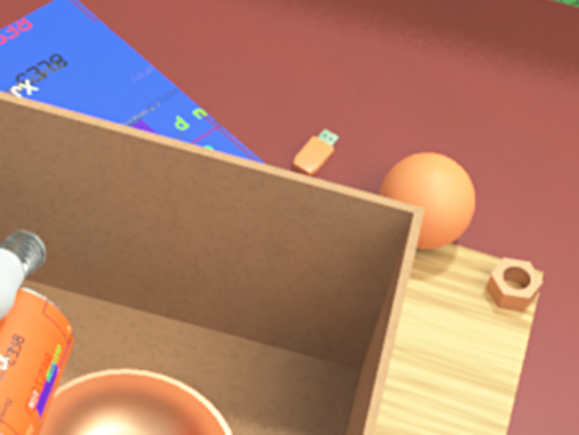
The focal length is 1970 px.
### Tell me the distance from the viewpoint to the ball located at (433, 193). Give it in metres. Answer in a sentence.
I'd say 1.34 metres.

### distance camera the nut located at (515, 275)
Give it in metres. Tell me briefly.
Close to 1.38 metres.

### Report the depth value at pixel (127, 207). Give it in metres. Answer in a sentence.
It's about 1.24 metres away.

### Estimate the camera's range to pixel (319, 304). Give it in metres. Answer in a sentence.
Pixel (319, 304) sits about 1.27 metres away.

### Need depth of pixel (132, 93) from the camera. Give it in metres. Tell me briefly.
Looks like 1.42 metres.

